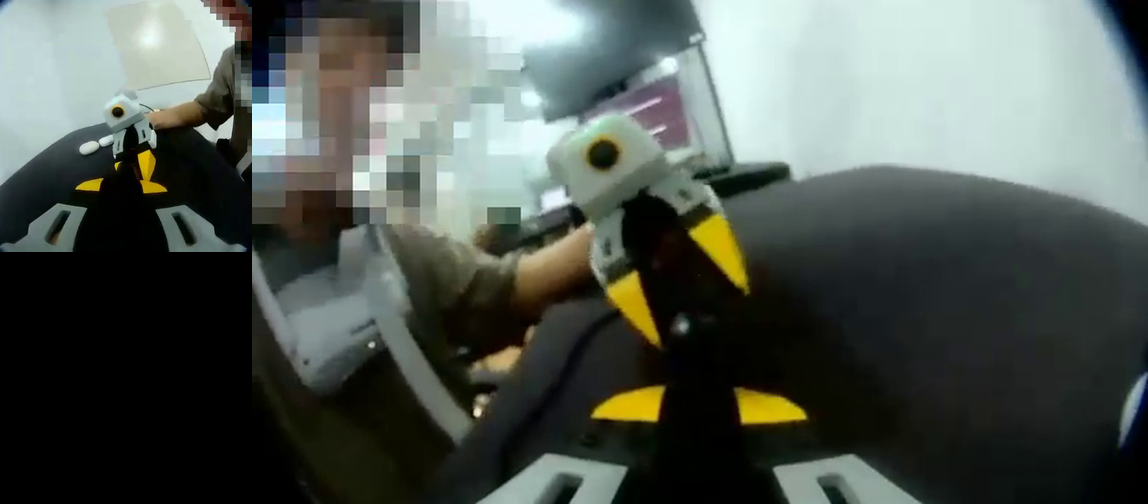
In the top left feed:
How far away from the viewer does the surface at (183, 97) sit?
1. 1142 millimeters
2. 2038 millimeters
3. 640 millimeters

3

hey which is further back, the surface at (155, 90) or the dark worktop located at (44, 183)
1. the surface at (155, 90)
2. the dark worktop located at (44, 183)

1

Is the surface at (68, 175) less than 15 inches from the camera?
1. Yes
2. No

1

